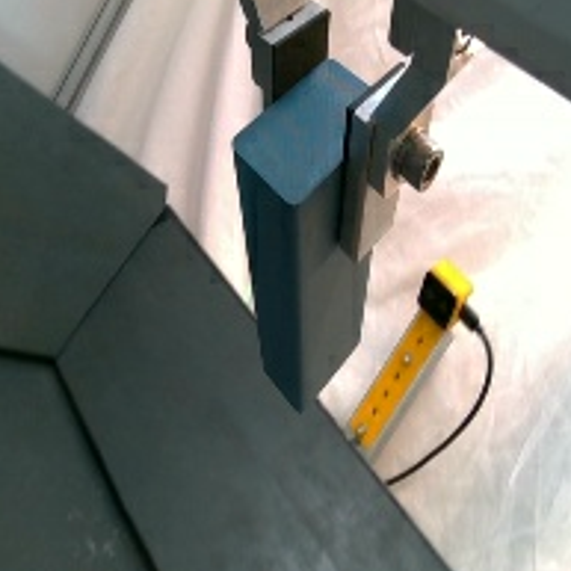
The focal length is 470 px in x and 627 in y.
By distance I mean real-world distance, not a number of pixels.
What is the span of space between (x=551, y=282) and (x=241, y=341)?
352 mm

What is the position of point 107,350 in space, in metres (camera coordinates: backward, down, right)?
(-0.500, 0.052, -0.190)

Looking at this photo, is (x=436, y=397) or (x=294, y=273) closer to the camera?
(x=294, y=273)

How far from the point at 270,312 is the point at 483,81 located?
554mm

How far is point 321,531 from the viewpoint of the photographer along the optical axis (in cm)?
41.6

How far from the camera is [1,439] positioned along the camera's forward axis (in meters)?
0.378

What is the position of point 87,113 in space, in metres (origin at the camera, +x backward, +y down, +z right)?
(-0.901, -0.249, -0.383)

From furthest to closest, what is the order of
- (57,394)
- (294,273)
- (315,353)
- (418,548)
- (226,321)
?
(226,321) > (57,394) > (418,548) > (315,353) > (294,273)

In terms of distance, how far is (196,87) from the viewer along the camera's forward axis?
2.618 feet

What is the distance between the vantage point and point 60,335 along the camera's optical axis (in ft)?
1.620

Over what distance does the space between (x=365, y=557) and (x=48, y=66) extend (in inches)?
34.21

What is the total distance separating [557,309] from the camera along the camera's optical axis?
0.496 m

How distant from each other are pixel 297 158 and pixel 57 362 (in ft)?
1.461

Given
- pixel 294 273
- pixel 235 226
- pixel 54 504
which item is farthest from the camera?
pixel 235 226

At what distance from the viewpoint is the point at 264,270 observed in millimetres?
147

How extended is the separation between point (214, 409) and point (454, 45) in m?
0.417

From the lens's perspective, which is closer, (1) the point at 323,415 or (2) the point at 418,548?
(2) the point at 418,548

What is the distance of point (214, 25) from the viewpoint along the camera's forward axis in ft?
2.641

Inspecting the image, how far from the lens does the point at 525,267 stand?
0.529 metres

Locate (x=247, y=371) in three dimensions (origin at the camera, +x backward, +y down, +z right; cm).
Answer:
(-50.4, 7.0, -4.1)

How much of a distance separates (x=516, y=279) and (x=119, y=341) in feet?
1.486

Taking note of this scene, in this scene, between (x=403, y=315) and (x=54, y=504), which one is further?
(x=403, y=315)

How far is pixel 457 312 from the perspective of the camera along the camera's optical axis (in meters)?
0.480
